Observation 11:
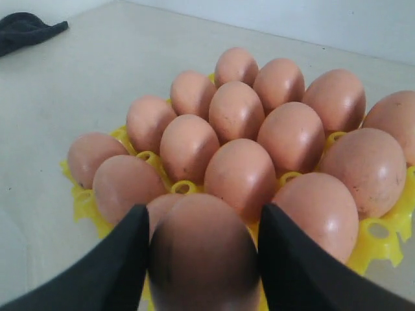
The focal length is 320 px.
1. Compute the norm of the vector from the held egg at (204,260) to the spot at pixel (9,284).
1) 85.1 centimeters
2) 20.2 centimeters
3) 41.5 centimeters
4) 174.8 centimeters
2)
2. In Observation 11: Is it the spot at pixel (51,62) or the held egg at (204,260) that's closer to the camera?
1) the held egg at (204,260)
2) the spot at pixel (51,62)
1)
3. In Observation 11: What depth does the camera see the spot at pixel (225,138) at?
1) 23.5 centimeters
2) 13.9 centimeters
1)
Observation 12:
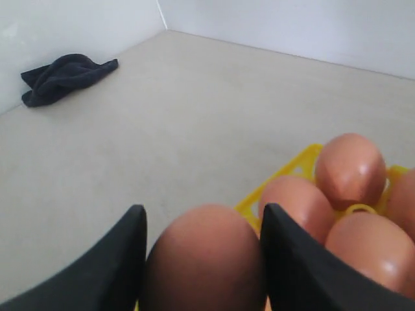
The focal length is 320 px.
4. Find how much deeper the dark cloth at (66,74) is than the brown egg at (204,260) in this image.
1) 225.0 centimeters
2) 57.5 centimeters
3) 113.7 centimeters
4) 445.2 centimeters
2)
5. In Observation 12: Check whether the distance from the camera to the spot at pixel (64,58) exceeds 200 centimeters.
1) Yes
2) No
2)
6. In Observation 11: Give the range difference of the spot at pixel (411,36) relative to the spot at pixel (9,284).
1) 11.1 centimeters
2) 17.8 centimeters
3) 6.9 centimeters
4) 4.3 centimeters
1)
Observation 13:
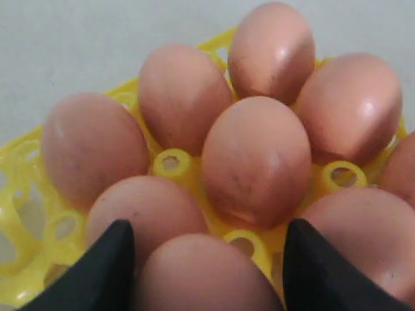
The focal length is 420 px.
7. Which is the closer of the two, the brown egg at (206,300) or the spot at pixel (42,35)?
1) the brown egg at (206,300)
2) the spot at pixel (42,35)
1)
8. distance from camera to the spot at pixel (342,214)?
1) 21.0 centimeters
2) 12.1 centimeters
2)
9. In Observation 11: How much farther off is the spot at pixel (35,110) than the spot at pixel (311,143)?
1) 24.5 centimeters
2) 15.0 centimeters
1)
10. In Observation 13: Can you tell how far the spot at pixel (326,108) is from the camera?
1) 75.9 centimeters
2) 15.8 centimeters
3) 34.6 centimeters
2)
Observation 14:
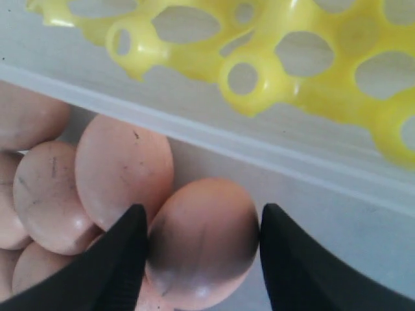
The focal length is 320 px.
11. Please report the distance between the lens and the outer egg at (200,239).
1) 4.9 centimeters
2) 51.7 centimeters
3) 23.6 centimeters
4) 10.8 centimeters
4)
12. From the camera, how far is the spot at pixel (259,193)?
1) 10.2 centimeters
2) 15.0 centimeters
2)
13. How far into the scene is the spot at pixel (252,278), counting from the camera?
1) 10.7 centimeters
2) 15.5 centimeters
2)
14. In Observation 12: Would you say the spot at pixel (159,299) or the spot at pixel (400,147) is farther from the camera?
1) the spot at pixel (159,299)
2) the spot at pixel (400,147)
2)
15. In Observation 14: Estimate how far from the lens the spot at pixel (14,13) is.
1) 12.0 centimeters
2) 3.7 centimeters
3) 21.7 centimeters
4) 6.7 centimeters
3)
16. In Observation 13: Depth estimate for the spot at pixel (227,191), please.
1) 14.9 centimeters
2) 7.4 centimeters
1)
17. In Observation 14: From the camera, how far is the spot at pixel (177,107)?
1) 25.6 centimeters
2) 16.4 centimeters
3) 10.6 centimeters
2)
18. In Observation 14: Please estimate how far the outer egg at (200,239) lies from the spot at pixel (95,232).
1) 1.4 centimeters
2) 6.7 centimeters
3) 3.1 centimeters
2)
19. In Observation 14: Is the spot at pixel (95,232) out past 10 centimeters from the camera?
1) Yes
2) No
1)
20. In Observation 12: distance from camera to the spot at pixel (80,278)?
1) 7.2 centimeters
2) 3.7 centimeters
1)
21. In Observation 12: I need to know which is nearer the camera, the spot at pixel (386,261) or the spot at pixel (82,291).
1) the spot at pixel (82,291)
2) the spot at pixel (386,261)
1)
